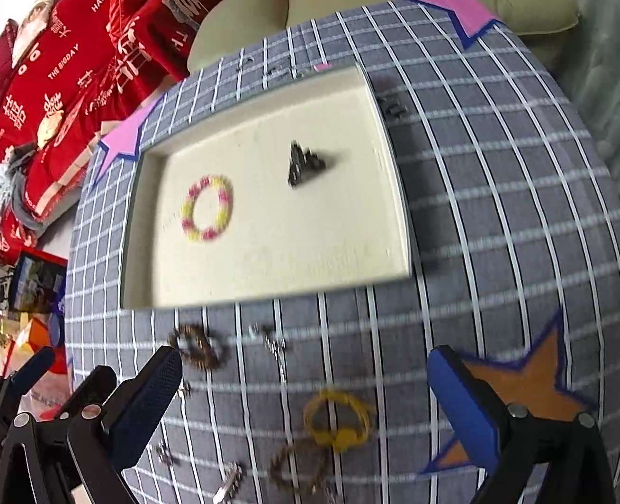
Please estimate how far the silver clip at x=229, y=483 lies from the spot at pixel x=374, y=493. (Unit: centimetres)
Estimated: 13.6 centimeters.
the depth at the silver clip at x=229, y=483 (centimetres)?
20.5 centimeters, roughly.
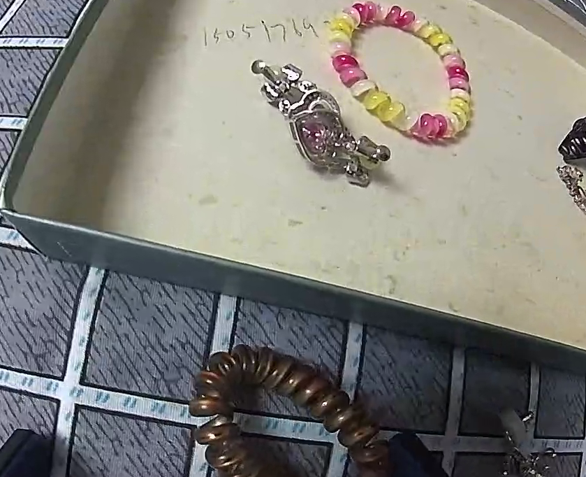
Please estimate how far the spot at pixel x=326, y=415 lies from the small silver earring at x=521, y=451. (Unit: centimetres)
Estimated: 6.3 centimeters.
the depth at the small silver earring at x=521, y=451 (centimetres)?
9.9 centimeters, roughly.
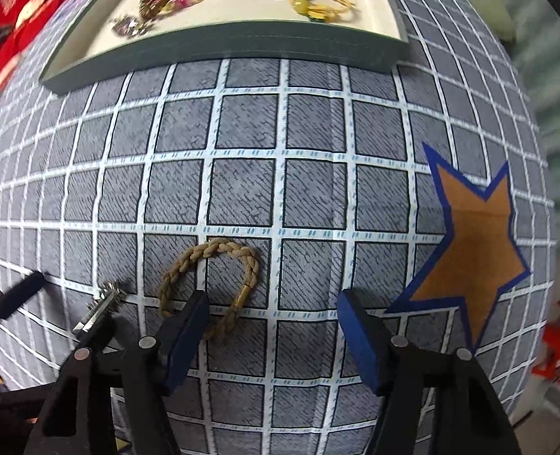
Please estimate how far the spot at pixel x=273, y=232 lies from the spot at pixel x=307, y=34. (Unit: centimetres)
Estimated: 10.5 centimeters.
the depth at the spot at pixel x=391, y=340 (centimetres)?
6.7 centimeters, roughly.
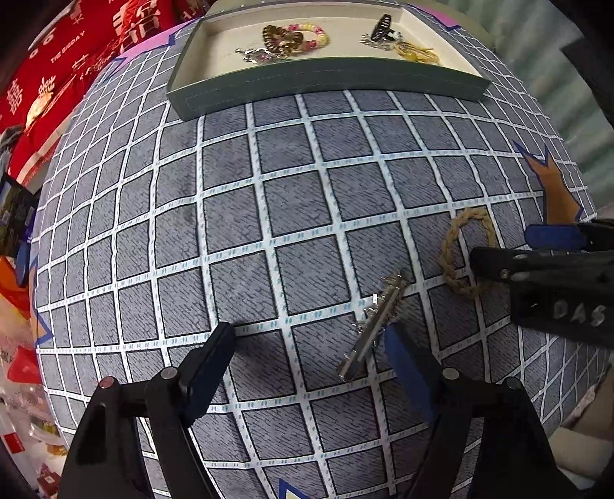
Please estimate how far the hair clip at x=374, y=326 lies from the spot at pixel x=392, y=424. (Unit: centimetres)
Estimated: 6.3 centimeters.
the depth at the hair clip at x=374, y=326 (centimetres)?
11.5 centimeters, roughly.
